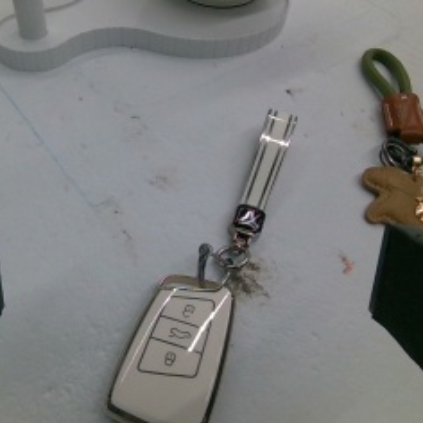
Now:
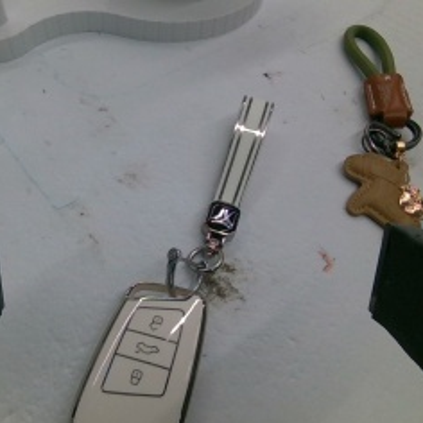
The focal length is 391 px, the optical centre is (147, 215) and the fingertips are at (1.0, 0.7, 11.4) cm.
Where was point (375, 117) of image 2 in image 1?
[392, 133]
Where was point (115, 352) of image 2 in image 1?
[150, 335]
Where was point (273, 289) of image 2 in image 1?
[295, 288]
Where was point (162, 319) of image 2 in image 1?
[194, 308]
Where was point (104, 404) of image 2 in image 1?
[140, 382]
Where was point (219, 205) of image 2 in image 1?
[245, 208]
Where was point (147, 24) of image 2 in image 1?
[178, 41]
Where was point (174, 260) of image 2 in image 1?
[205, 255]
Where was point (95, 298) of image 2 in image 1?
[129, 289]
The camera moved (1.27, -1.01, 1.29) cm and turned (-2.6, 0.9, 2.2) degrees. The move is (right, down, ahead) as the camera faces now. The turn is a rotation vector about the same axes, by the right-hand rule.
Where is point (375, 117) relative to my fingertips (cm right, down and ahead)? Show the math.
Match in image 1: (392, 133)
Lens distortion: small
Corrected for the turn = (392, 133) rotated by (2.6, -0.9, -2.2) degrees = (383, 106)
Disparity in y = 106 − 117 = -11 px
Pixels from centre = 106 − 215 = -109 px
Depth = (focal length × move down − pixels from centre × move ahead) / disparity = (391 × (-1.01) − (-109) × 1.29) / (-11) = (-394.91 − (-140.61)) / (-11) = -254.3 / (-11) = 23.1 cm
Right of the camera ≈ 13.6 cm
Down from the camera ≈ -5.9 cm
Offset = (right, down, depth) − fingertips = (13.6, -5.9, 23.1) − (1.0, 0.7, 11.4) = (12.6, -6.6, 11.7) cm
Between the fingers? no
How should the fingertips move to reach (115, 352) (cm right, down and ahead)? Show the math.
Match in image 1: (150, 335)
Lens distortion: small
Corrected for the turn = (150, 335) rotated by (2.6, -0.9, -2.2) degrees = (148, 316)
Disparity in y = 316 − 352 = -36 px
Pixels from centre = 316 − 215 = 101 px
Depth = (focal length × move down − pixels from centre × move ahead) / disparity = (391 × (-1.01) − 101 × 1.29) / (-36) = (-394.91 − 130.29) / (-36) = -525.2 / (-36) = 14.6 cm
Right of the camera = (x − centre x) × depth / focal length = (115 − 147) × 14.6 / 391 = -1.2 cm
Down from the camera = (y − centre y) × depth / focal length = (352 − 215) × 14.6 / 391 = 5.1 cm
Offset = (right, down, depth) − fingertips = (-1.2, 5.1, 14.6) − (1.0, 0.7, 11.4) = (-2.2, 4.4, 3.2) cm
Between the fingers? no
